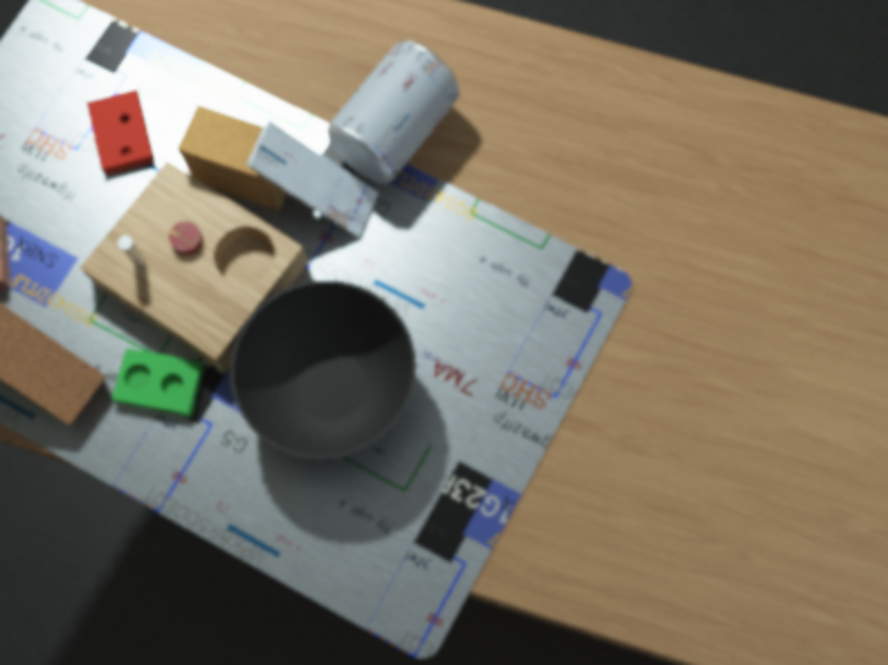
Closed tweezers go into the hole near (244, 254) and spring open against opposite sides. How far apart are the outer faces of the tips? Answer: ~2.1in
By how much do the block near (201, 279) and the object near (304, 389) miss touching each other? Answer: ~0.6in
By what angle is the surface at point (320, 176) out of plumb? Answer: ~48 deg
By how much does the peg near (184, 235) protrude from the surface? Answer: ~0.4in
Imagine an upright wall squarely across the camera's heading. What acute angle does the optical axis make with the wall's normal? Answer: ~72 deg
